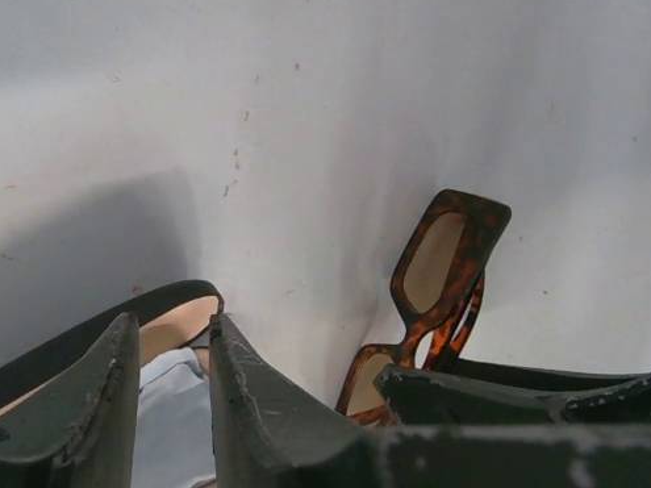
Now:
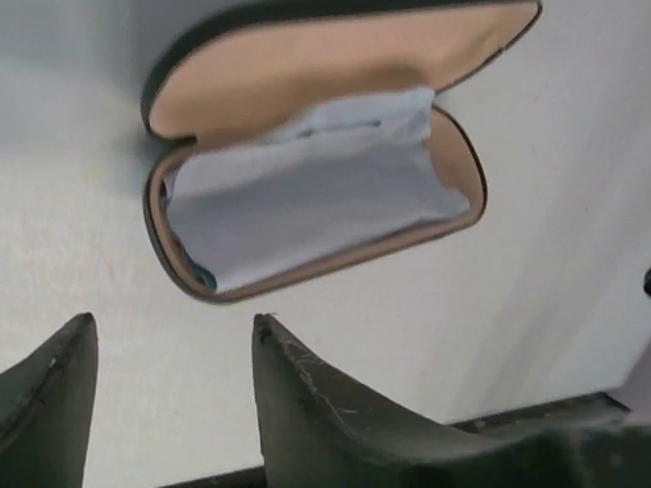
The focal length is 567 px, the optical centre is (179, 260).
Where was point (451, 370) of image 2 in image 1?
out of view
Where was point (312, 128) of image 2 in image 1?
hidden
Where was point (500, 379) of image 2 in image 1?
hidden
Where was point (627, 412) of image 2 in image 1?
out of view
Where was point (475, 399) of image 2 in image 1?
out of view
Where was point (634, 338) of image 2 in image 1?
out of view
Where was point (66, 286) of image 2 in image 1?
out of view
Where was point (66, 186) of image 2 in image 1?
out of view
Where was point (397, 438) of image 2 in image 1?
on the gripper
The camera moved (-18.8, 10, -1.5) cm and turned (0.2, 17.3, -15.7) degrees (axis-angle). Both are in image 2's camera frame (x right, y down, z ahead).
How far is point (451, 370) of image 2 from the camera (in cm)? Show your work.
Same point in image 1: out of view, so can't triangulate
Estimated depth ≈ 40.1 cm
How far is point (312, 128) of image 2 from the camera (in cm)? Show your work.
Same point in image 1: hidden, so can't triangulate
Estimated depth ≈ 23.2 cm
